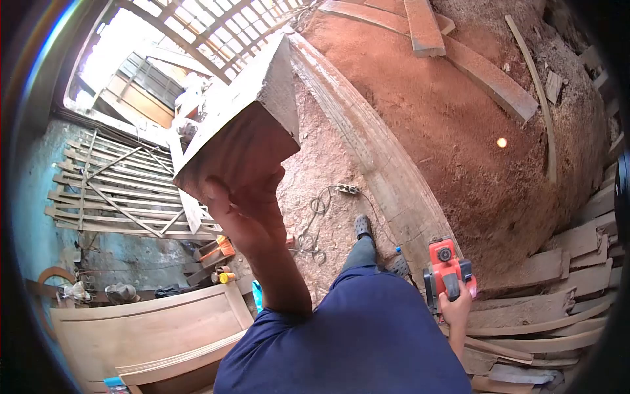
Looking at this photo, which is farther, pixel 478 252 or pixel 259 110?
pixel 478 252

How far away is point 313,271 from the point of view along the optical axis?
158.4 cm

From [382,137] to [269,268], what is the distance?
62.1 cm

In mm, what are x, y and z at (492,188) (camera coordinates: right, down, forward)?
(708, -38, 619)

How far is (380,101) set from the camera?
85.8 centimetres

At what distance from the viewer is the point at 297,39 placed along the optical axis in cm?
109.3

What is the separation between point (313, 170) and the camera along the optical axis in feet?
5.55

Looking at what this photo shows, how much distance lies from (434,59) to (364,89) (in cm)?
40.7

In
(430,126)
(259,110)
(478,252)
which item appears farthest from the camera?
(478,252)

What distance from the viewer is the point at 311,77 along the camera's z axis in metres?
0.92

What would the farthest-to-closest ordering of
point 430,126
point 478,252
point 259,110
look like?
point 478,252 > point 430,126 > point 259,110

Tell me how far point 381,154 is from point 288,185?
1190 millimetres

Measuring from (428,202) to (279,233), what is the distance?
0.53 metres

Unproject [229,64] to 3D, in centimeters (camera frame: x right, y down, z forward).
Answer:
(-109.6, -156.4, 181.6)

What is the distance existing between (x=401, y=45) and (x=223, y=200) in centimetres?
96.1

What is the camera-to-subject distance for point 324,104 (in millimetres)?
853

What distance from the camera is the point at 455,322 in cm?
33.1

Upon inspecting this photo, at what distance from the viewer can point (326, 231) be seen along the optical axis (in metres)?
1.59

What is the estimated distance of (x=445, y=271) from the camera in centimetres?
44.4

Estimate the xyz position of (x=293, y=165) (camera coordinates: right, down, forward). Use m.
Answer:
(-0.259, -0.281, 1.782)

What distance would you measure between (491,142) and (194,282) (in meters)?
2.46
